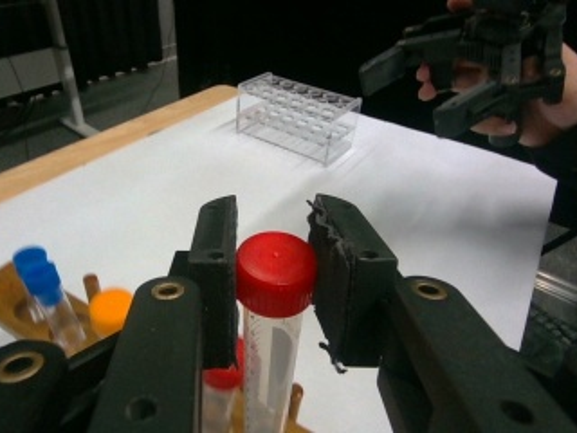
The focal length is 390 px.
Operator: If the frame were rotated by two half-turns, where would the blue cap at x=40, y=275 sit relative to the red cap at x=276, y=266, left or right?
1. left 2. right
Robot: 1
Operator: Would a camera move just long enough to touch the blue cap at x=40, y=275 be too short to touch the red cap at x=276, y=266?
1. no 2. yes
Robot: 1
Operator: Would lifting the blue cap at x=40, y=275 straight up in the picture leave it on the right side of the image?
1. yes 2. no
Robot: 2
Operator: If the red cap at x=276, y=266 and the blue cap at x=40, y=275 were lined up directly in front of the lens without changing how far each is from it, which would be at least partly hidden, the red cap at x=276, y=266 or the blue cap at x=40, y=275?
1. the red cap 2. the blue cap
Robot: 2
